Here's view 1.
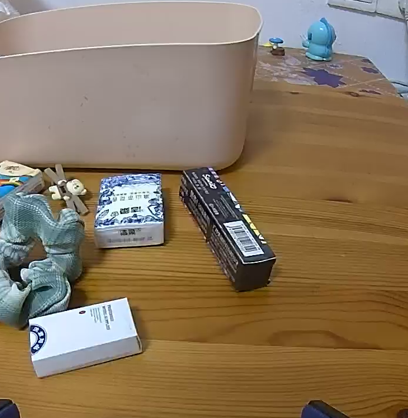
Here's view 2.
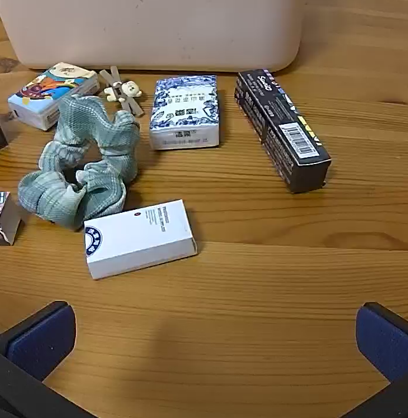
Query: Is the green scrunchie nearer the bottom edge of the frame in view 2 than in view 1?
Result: no
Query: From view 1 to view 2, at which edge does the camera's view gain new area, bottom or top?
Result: bottom
